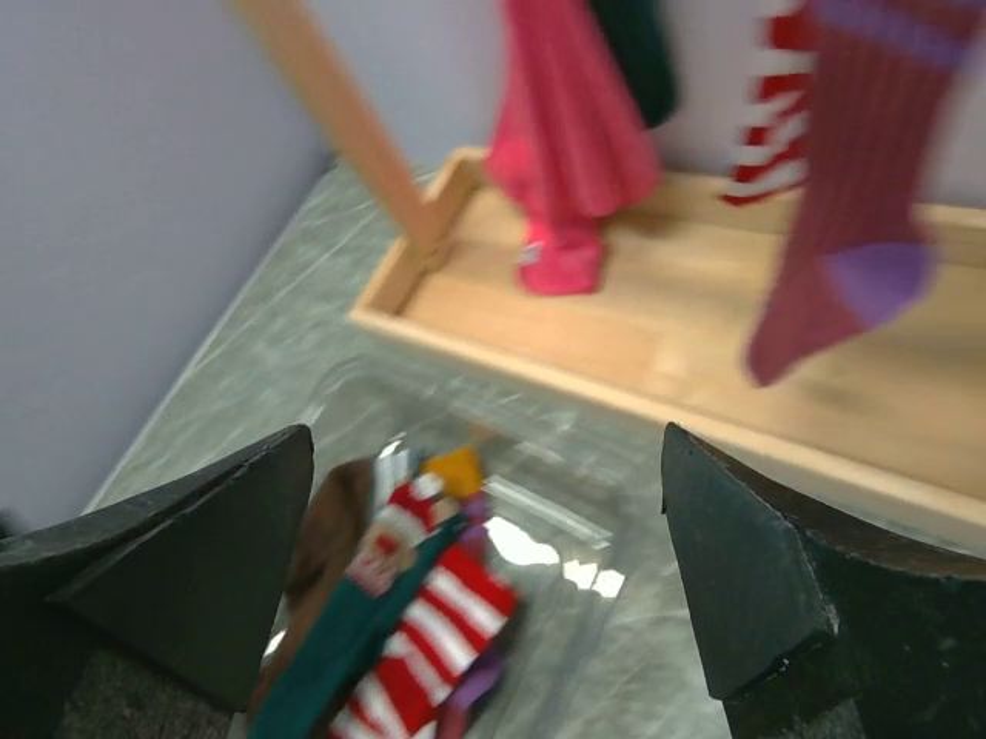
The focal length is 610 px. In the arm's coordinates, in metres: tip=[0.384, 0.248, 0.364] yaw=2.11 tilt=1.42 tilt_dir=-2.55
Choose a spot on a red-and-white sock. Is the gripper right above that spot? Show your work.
Red-and-white sock: at (459, 608)
Where the gripper would land: (665, 628)
Offset right in the picture: about -0.145 m
Offset up in the picture: about 0.015 m
Picture right, in the arm's axes = (cos(yaw), sin(yaw)) = (cos(2.11), sin(2.11)) = (-0.513, 0.858)
Picture up, in the arm's axes = (-sin(yaw), cos(yaw)) = (-0.858, -0.513)
Move = offset right * picture right + offset up * picture up = -0.145 * (-0.513, 0.858) + 0.015 * (-0.858, -0.513) = (0.062, -0.132) m
Goal = tip + move = (0.384, 0.248) + (0.062, -0.132) = (0.446, 0.116) m
Length of the move = sqrt(0.062^2 + (-0.132)^2) = 0.146 m
Lined up (within 0.02 m)? 0.146 >= 0.02, so no
